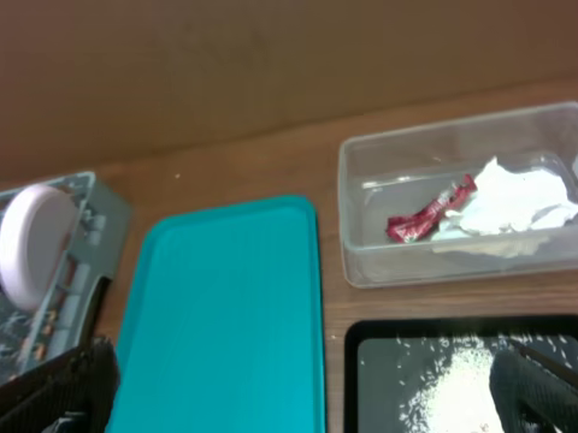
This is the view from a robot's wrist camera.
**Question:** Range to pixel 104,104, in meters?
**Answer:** I'd say 0.733 meters.

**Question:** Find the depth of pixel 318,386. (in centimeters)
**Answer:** The camera is 46.1 centimeters from pixel 318,386.

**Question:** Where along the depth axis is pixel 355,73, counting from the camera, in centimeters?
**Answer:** Its depth is about 65.7 centimeters.

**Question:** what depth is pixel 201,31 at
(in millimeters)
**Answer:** Roughly 609 millimeters from the viewpoint.

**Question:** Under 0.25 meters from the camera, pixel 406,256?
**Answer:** no

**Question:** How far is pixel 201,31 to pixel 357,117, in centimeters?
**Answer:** Close to 30.2 centimeters.

